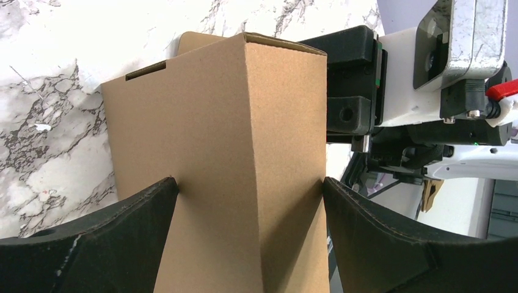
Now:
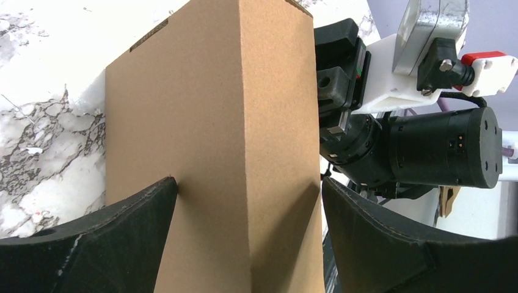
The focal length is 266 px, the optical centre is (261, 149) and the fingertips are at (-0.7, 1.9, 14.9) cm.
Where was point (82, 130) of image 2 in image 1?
[92, 108]
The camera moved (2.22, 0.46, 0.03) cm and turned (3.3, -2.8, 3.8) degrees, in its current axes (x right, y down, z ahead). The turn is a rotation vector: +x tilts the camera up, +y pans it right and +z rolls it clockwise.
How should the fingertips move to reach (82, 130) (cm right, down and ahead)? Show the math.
In image 1: (92, 108)
Lens distortion: small
Corrected for the turn = (92, 108) rotated by (-3.3, 2.8, -3.8) degrees = (109, 135)
Shift in x = 109 - 82 = 27 px
Pixels from centre = 109 - 261 = -152 px
Depth = (focal length × move right - pixels from centre × move ahead) / shift = (266 × 2.22 - (-152) × 0.03) / 27 = (590.52 - (-4.56)) / 27 = 595.08 / 27 = 22.0 cm
Right of the camera ≈ -15.0 cm
Down from the camera ≈ -1.6 cm
Offset = (right, down, depth) - fingertips = (-15.0, -1.6, 22.0) - (-0.7, 1.9, 14.9) = (-14.3, -3.5, 7.1) cm
Would the fingertips close on that exact spot? no
